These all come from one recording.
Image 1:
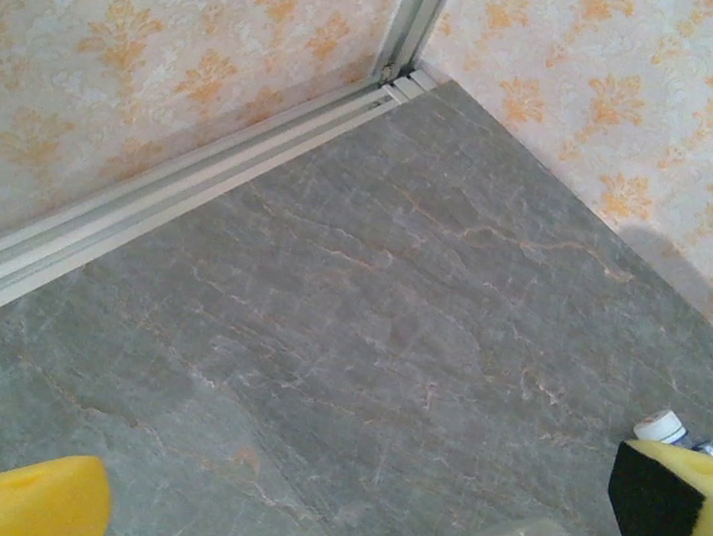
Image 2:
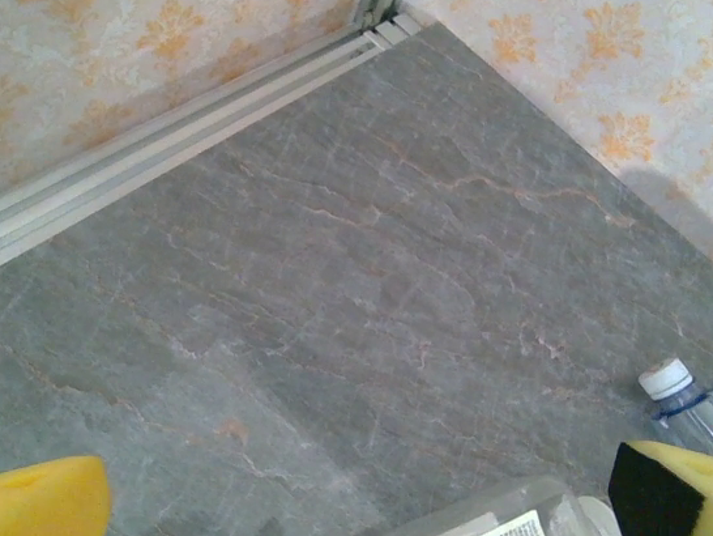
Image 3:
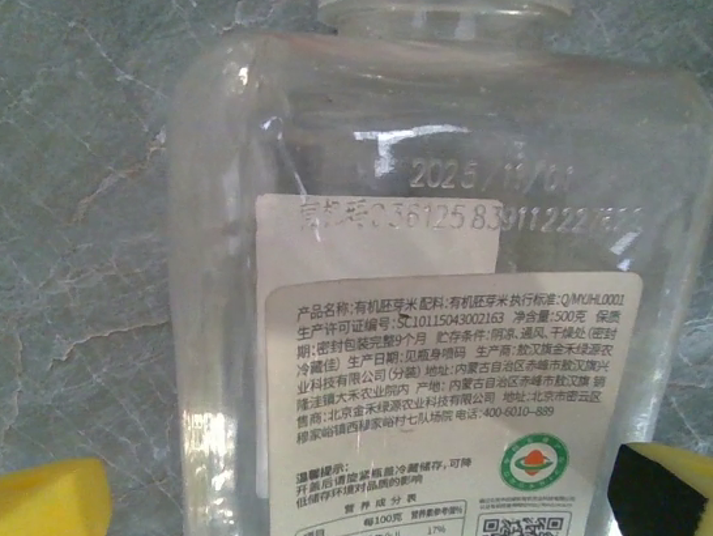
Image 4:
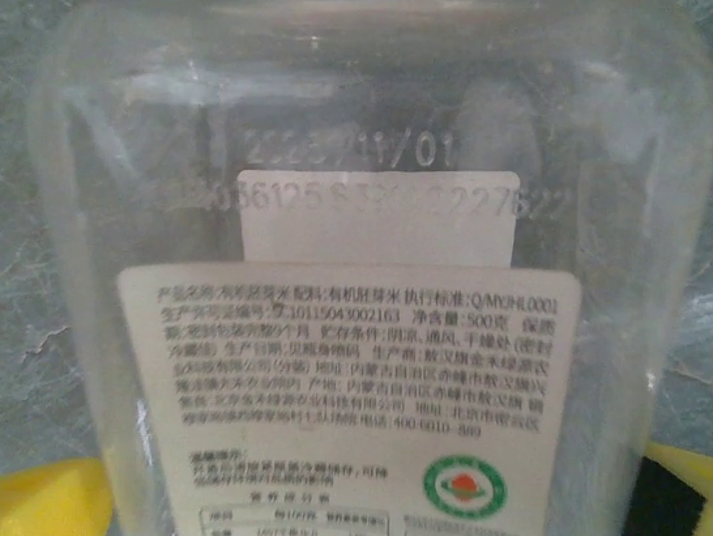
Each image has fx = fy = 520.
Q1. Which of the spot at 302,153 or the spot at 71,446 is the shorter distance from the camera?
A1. Of the spot at 71,446 and the spot at 302,153, the one nearer the lens is the spot at 302,153.

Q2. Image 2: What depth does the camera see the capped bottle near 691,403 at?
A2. Along the camera's viewing axis, the capped bottle near 691,403 is 355mm out.

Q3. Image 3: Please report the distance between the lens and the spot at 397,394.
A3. The distance from the camera to the spot at 397,394 is 93mm.

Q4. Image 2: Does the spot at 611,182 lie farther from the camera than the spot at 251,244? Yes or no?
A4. Yes.

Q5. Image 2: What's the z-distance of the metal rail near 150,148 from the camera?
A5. The z-distance from the camera to the metal rail near 150,148 is 390mm.

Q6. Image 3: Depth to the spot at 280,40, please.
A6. The picture puts the spot at 280,40 at a depth of 119mm.

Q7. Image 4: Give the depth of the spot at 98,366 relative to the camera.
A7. Relative to the camera, the spot at 98,366 sits at a depth of 140mm.

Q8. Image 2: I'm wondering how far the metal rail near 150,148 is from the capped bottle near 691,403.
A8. The real-world distance between the capped bottle near 691,403 and the metal rail near 150,148 is approximately 434mm.

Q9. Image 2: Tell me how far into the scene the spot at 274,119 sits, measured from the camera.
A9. The spot at 274,119 has a depth from the camera of 424mm.

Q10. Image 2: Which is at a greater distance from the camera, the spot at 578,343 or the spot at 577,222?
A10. Of the spot at 578,343 and the spot at 577,222, the one sitting further away is the spot at 577,222.

